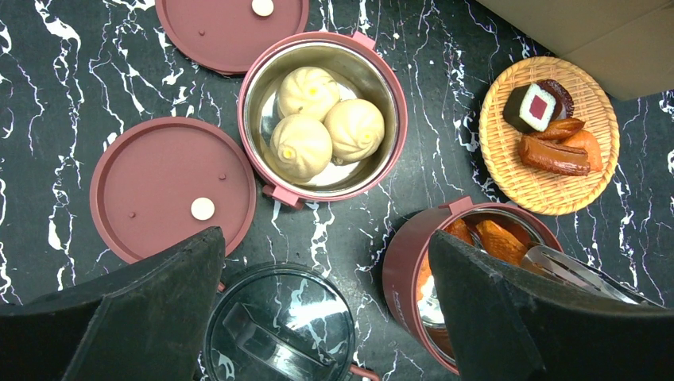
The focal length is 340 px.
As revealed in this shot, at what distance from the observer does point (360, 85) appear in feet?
1.096

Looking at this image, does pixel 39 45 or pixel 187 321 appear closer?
pixel 187 321

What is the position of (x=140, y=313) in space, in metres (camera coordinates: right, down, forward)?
(-0.047, 0.030, 0.084)

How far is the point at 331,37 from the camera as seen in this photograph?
0.960 feet

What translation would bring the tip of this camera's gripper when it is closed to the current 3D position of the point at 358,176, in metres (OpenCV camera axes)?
(0.028, -0.034, 0.172)

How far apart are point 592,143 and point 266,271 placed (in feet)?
1.244

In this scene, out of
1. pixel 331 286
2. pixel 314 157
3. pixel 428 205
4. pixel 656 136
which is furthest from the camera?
pixel 656 136

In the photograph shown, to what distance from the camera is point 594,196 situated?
383 millimetres

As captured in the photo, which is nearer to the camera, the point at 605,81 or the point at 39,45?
the point at 39,45

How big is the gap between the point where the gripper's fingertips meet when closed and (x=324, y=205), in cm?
20.1

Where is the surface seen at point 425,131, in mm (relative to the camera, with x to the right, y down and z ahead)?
(103, -68, 375)

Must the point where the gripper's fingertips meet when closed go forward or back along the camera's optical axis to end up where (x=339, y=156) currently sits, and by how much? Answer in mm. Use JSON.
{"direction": "forward", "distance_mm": 174}

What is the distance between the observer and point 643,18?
1.012 ft

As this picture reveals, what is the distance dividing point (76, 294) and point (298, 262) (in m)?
0.271

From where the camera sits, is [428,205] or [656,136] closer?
[428,205]

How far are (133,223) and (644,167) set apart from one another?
59.2 centimetres

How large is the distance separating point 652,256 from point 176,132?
574 millimetres

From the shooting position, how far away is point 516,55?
40.1cm

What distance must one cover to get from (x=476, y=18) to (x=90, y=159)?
0.432m

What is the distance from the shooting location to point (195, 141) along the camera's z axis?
1.066 ft

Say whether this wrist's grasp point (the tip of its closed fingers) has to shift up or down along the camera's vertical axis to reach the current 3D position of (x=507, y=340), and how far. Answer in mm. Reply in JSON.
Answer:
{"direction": "down", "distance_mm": 19}

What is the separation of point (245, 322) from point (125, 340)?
0.771 ft

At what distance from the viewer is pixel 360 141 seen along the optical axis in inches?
12.13

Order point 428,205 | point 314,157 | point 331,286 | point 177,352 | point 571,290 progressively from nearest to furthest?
point 571,290 < point 177,352 < point 314,157 < point 331,286 < point 428,205

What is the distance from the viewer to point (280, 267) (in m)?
0.337

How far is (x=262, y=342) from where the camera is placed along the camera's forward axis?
0.287m

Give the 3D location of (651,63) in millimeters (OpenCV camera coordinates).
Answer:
(326, -133, 346)
